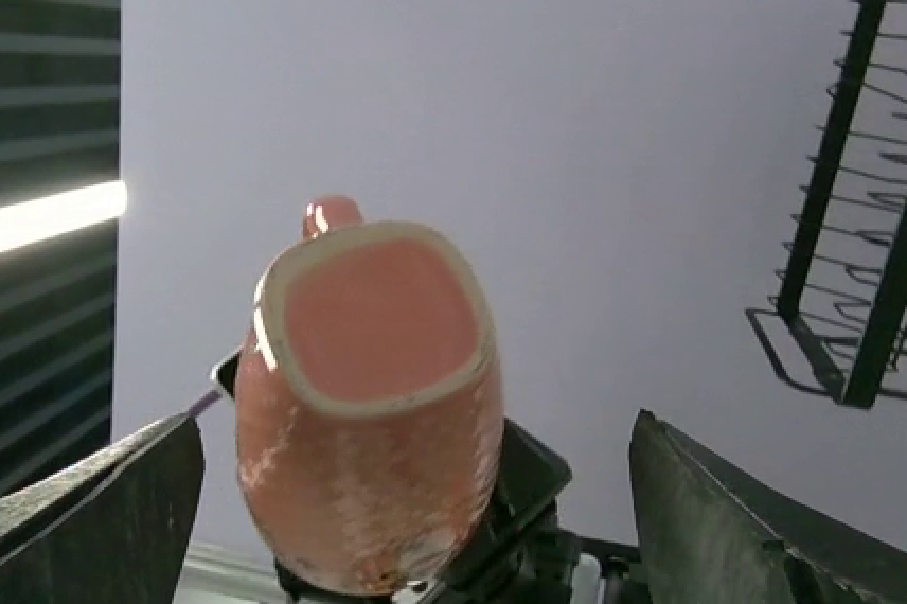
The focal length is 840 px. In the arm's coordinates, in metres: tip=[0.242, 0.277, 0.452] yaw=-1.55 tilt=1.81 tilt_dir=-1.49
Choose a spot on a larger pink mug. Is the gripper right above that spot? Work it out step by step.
Larger pink mug: at (371, 418)
Spot straight below the gripper: (413, 433)
Offset right in the picture ≈ 0.001 m
Offset up in the picture ≈ 0.000 m
Picture right, in the arm's axes = (cos(yaw), sin(yaw)) = (cos(-1.55), sin(-1.55)) = (0.021, -1.000)
Picture up, in the arm's axes = (-sin(yaw), cos(yaw)) = (1.000, 0.021)
Move = offset right × picture right + offset up × picture up = 0.001 × (0.021, -1.000) + 0.000 × (1.000, 0.021) = (0.000, -0.001) m
New position = tip + move = (0.242, 0.277) + (0.000, -0.001) = (0.242, 0.276) m
Distance to move = √(0.000² + (-0.001)²) = 0.001 m
Lined up (within 0.02 m)? 0.001 < 0.02, so yes
